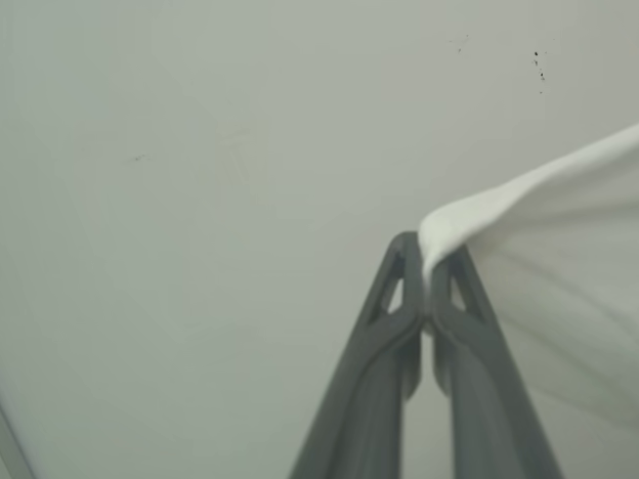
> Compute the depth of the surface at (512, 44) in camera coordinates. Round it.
That's 43 cm.
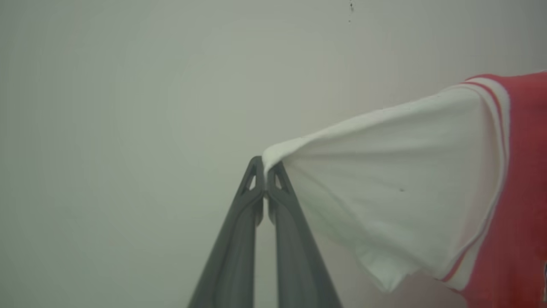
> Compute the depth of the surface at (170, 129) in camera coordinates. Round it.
That's 38 cm.
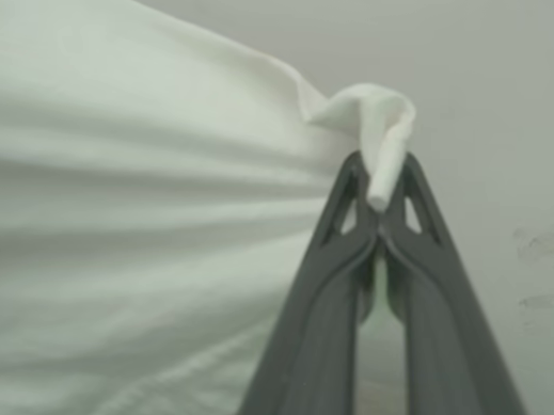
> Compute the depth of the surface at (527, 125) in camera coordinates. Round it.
That's 51 cm.
